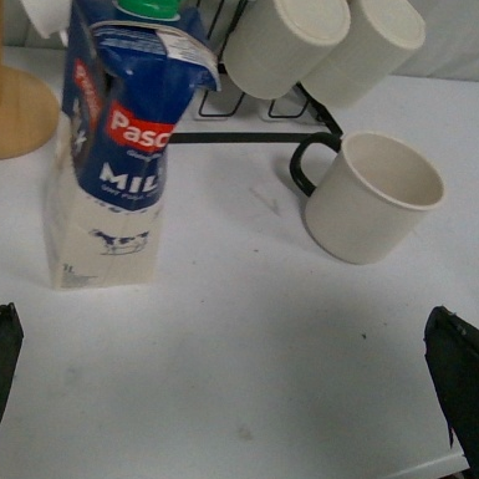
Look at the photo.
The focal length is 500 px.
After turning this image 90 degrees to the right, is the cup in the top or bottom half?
bottom

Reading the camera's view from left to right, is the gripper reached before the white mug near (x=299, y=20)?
yes

